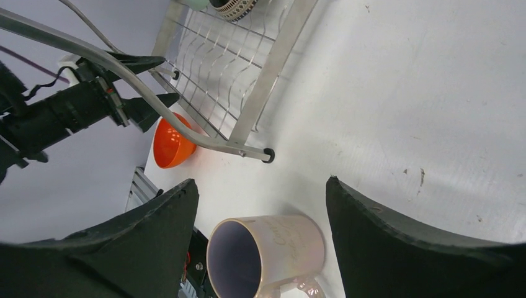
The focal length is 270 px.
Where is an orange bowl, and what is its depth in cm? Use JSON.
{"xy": [174, 148], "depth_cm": 55.5}
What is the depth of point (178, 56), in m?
0.626
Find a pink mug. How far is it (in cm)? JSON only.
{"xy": [265, 249], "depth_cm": 25.0}
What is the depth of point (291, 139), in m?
0.388
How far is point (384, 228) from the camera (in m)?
0.079
